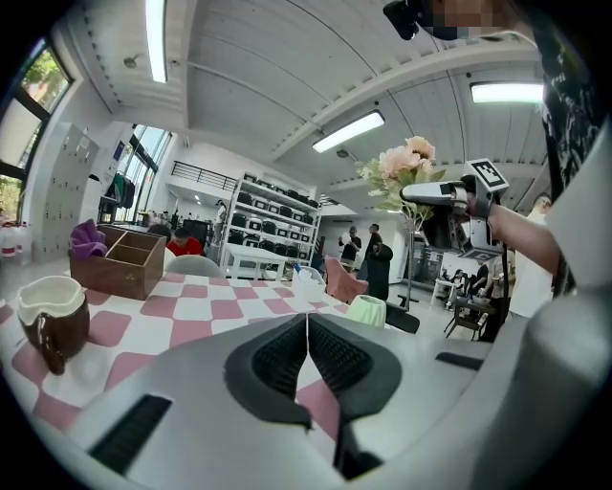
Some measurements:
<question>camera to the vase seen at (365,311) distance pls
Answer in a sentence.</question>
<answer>The vase seen at (365,311) has a depth from the camera of 0.15 m.</answer>
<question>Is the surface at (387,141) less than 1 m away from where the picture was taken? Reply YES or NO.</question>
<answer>NO</answer>
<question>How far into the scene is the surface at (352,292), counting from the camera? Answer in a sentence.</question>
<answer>From where the picture was taken, the surface at (352,292) is about 2.08 m away.</answer>
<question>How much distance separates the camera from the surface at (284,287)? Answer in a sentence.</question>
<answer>The surface at (284,287) has a depth from the camera of 0.52 m.</answer>
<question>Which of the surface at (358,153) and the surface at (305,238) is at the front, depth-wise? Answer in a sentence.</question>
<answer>Of the surface at (358,153) and the surface at (305,238), the lower depth value goes to the surface at (358,153).</answer>
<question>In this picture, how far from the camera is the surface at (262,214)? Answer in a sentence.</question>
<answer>The distance between the lens and the surface at (262,214) is 2.90 m.</answer>
